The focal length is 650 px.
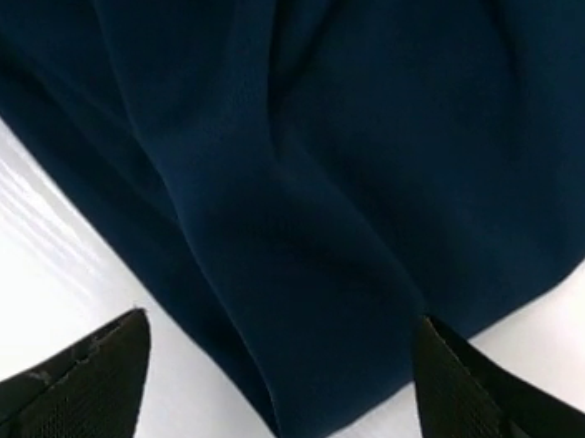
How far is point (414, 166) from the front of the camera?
0.181 m

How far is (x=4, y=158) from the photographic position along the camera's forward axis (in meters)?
0.194

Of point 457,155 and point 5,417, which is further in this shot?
point 457,155

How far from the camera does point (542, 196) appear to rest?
18.3 centimetres

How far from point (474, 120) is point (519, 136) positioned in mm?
13

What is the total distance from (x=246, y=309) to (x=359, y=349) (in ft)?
0.116

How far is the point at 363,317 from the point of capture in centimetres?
18.8

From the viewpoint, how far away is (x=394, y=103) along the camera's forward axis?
0.180 m

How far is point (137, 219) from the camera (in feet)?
0.628

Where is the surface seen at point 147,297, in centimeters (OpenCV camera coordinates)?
(-4.4, 2.4, 20.0)

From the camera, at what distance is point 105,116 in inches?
7.22

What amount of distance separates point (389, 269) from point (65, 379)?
10.4cm

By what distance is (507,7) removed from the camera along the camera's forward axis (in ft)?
0.567

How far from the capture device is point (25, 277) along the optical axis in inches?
7.76

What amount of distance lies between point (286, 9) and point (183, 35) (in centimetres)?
2.7

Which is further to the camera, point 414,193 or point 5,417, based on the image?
point 414,193

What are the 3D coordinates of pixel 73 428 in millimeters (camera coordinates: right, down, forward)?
(-35, 33, 102)

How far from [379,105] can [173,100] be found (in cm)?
5.5

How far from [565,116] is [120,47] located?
0.391 ft

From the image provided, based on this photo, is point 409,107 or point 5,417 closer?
point 5,417

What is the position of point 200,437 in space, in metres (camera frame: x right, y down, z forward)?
(-0.029, 0.069, 0.204)
